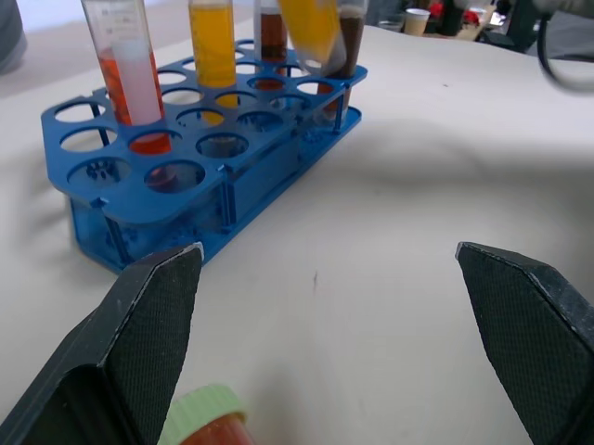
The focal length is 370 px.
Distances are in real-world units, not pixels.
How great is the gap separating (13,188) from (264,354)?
0.666ft

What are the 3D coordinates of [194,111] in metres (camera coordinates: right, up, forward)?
(-0.065, 0.072, 0.233)

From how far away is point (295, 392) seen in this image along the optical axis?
142 millimetres

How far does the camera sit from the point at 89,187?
0.575ft

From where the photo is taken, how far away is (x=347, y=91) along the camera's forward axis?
285 mm

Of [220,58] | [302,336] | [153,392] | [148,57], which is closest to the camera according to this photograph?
[153,392]

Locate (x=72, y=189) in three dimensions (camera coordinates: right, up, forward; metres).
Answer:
(-0.102, 0.016, 0.166)

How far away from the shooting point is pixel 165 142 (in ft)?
0.686

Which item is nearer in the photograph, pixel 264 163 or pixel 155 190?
pixel 155 190

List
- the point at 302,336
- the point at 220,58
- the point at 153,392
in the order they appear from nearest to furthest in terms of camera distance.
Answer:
1. the point at 153,392
2. the point at 302,336
3. the point at 220,58

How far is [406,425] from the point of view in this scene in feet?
0.438

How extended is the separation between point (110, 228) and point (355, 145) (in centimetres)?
19.9

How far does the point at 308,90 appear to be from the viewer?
0.951 feet

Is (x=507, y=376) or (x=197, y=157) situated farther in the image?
(x=197, y=157)

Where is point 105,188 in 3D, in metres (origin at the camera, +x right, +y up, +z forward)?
(-0.088, 0.016, 0.167)

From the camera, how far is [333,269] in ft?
0.635

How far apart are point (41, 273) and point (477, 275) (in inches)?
7.78

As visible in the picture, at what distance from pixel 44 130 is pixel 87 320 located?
0.193m

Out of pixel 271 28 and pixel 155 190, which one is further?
pixel 271 28

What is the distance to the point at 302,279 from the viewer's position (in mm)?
188

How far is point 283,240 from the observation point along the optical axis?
0.210 metres

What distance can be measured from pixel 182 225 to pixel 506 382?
0.172 meters
